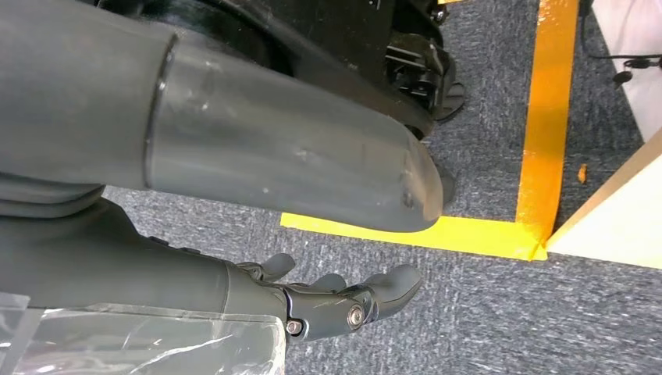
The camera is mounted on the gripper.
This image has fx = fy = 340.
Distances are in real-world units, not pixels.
line length point (493, 144) to point (342, 86) ... 0.489 m
line length point (235, 227) to point (354, 47) ... 0.703 m
line length point (327, 235) to point (596, 158) ... 0.490 m
